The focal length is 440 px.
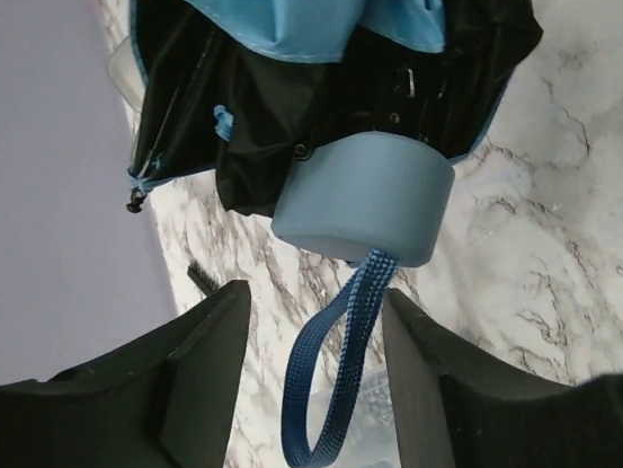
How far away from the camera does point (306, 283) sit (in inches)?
17.50

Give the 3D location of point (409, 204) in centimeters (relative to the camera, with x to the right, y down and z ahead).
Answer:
(2.0, -0.6, 9.2)

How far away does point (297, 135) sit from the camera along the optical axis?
0.096 m

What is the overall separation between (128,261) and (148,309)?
7.4cm

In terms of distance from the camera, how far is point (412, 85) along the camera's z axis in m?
0.098

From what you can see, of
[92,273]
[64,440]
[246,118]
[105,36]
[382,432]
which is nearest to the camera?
[64,440]

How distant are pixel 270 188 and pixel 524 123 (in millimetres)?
228

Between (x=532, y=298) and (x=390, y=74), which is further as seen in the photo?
(x=532, y=298)

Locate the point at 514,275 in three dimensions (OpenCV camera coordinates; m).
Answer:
(0.139, 0.028, 0.294)

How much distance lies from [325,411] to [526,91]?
1.078 ft

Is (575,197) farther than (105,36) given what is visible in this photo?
No

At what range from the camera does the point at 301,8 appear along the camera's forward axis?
84 mm

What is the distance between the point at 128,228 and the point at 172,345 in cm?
61.1

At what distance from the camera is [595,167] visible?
0.251 metres

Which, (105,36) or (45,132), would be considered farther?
(105,36)

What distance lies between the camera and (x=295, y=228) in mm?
109

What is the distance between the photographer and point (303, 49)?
86 mm

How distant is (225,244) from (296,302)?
13.0cm

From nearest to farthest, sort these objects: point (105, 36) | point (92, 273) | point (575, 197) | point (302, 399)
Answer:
1. point (302, 399)
2. point (575, 197)
3. point (92, 273)
4. point (105, 36)

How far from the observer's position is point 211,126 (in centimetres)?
11.3

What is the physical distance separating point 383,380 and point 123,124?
0.699m

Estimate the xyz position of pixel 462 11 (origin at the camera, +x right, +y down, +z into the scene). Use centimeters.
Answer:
(3.3, -4.9, 9.6)

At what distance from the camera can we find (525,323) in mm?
293
